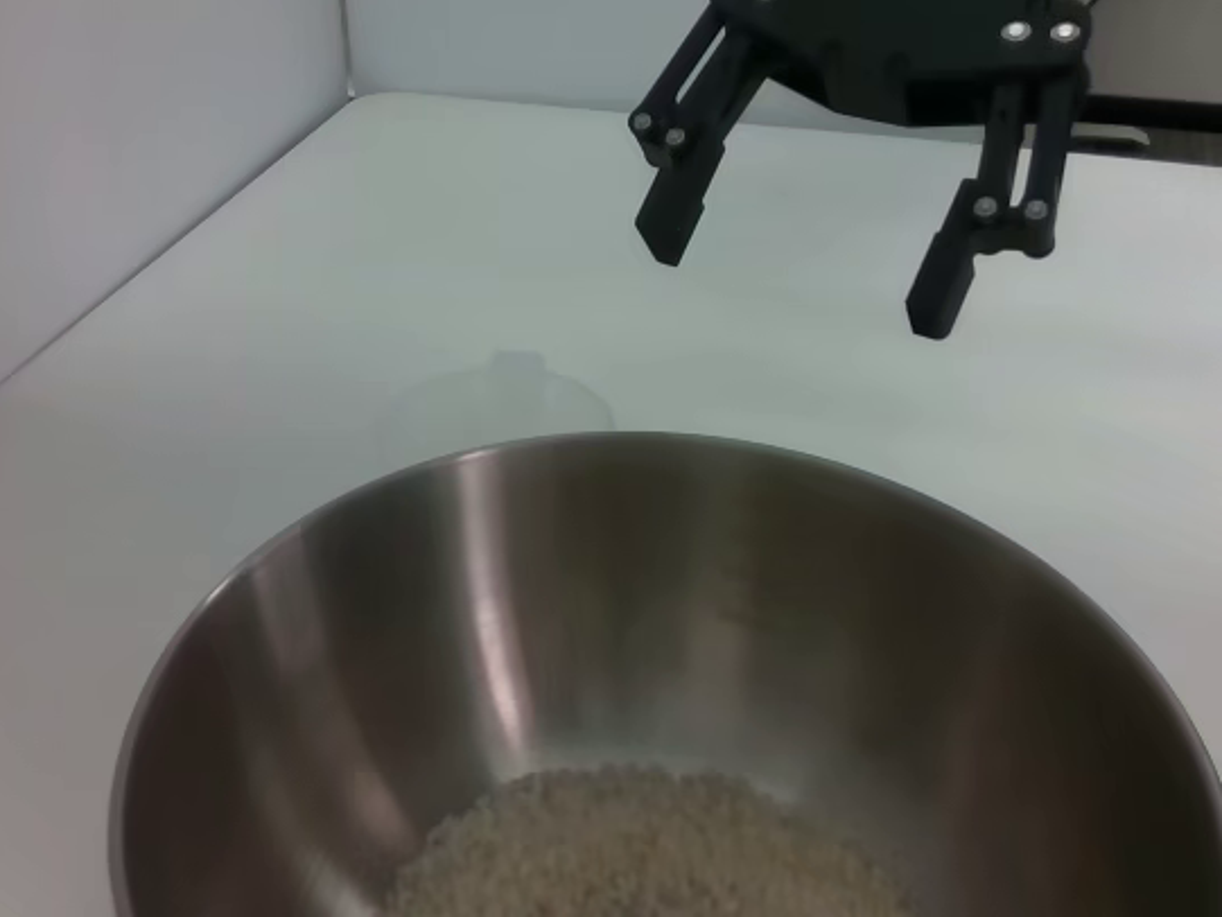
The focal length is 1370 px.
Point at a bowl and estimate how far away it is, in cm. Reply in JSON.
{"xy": [782, 622], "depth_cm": 38.8}
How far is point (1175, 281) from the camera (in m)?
0.63
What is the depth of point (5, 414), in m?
0.57
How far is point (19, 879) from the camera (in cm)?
37.4
